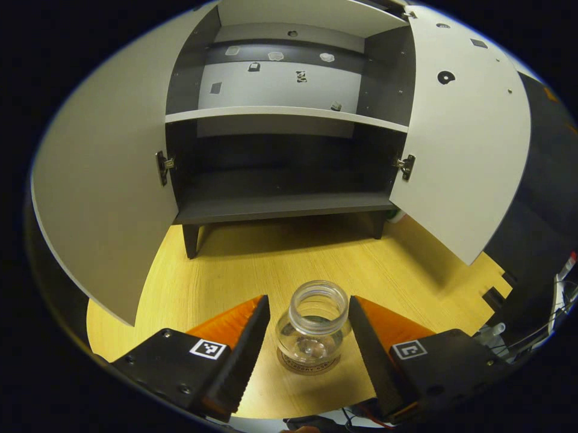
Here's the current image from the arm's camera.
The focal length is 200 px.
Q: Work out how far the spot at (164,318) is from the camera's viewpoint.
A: Estimated at 0.249 m.
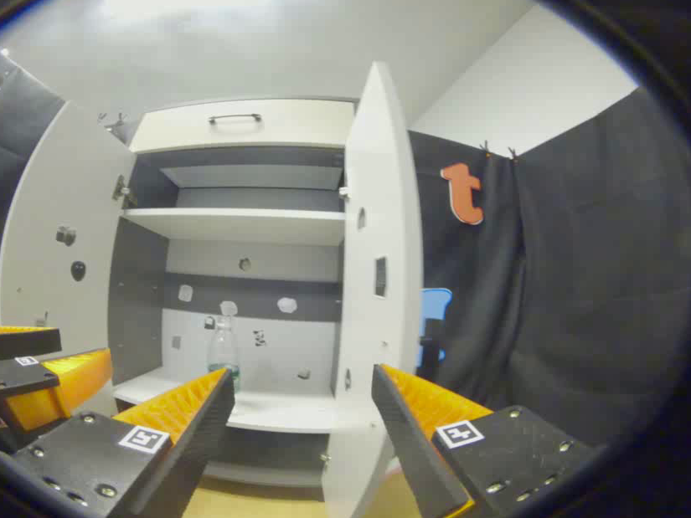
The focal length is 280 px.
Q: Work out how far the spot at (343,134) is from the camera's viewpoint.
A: Estimated at 0.477 m.
